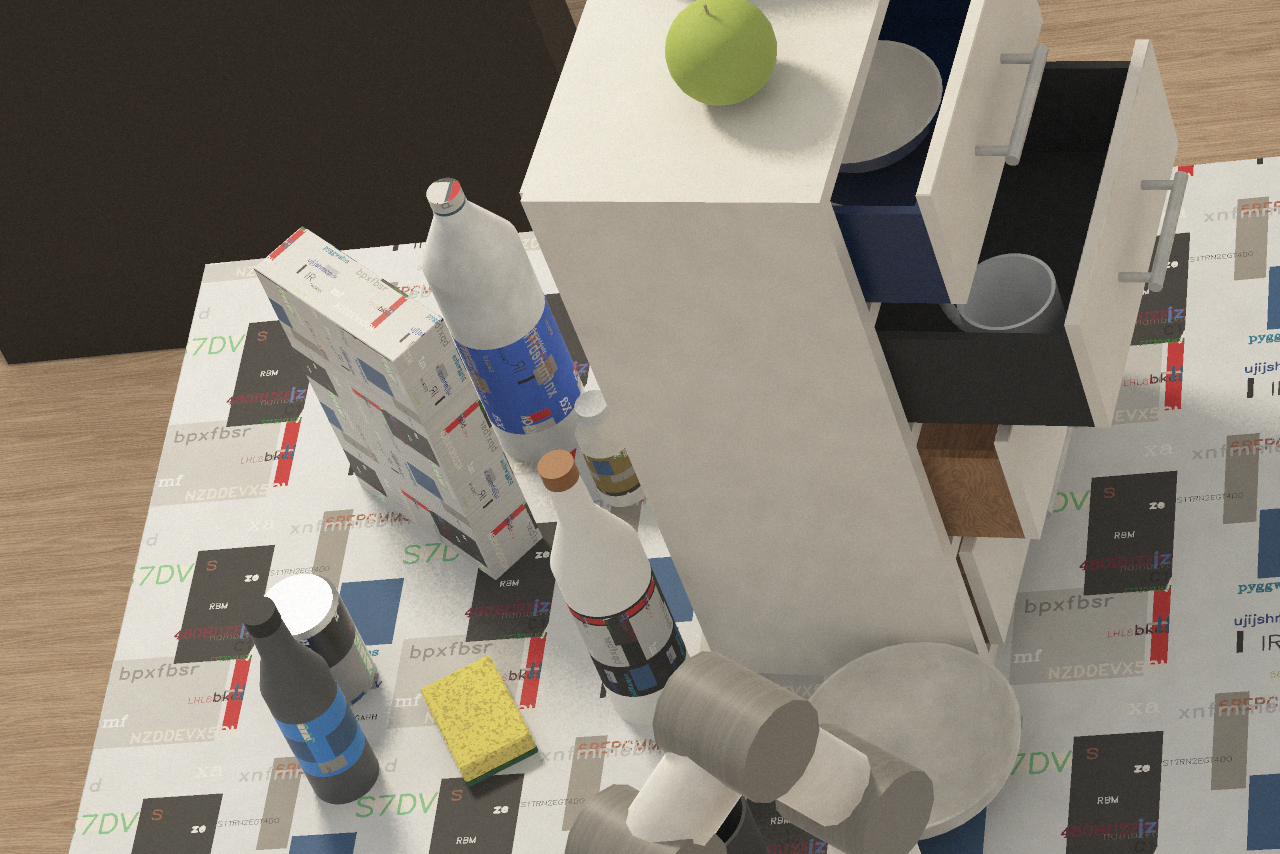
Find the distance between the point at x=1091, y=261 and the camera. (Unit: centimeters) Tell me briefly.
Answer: About 351 centimeters.
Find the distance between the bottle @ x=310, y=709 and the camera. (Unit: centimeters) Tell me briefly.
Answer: About 383 centimeters.
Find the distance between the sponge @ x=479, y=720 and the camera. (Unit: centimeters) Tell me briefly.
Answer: About 391 centimeters.
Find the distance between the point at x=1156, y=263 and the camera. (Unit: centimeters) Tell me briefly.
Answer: About 356 centimeters.
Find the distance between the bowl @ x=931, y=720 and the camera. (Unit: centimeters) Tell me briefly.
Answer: About 381 centimeters.
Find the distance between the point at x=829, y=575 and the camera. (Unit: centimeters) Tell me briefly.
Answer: About 376 centimeters.
